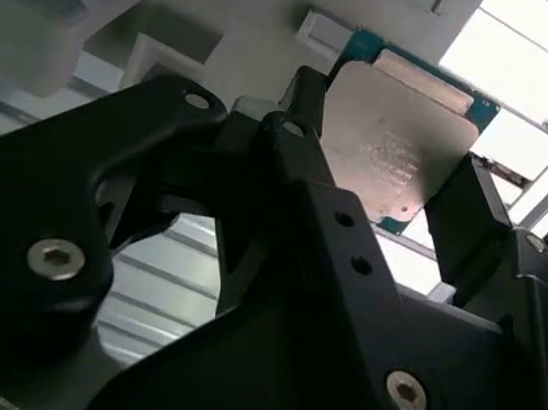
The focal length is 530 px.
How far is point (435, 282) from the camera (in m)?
0.385
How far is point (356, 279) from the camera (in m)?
0.073
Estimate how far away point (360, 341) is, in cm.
6.4
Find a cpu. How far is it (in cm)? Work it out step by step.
Location: (394, 143)
Edges: (327, 85), (447, 178)
Size in pixels = √((447 - 327)² + (178 - 85)²) = 152 px
Real size ≈ 4.3 cm
Depth = focal length × real size / size in pixels = 530 × 4.3 / 152 = 15.0 cm
